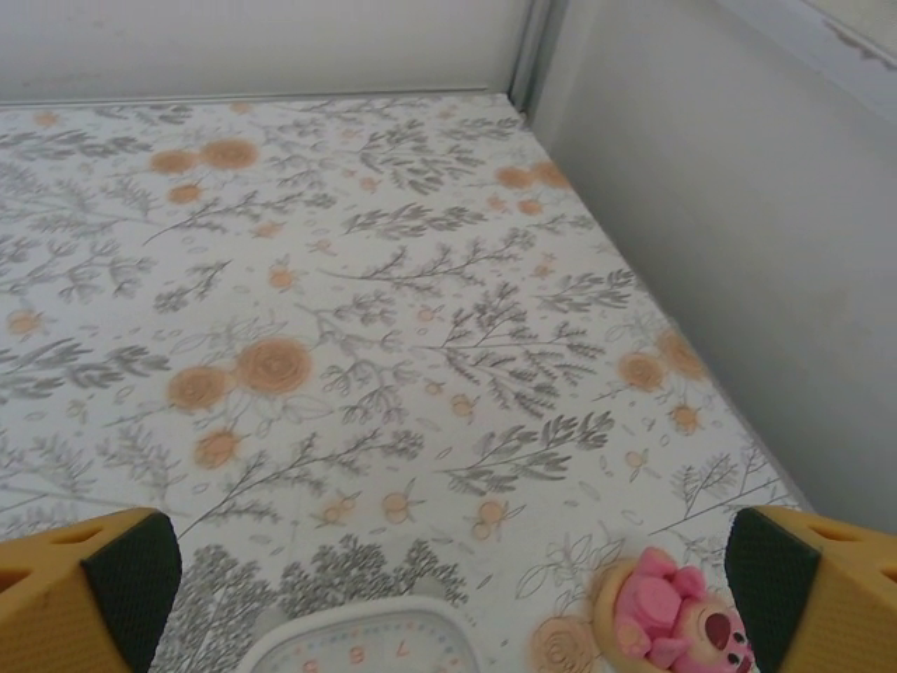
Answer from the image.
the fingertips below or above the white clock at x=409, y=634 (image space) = above
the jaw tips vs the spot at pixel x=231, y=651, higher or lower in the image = higher
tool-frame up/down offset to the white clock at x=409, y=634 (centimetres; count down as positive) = 11
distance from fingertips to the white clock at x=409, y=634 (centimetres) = 13
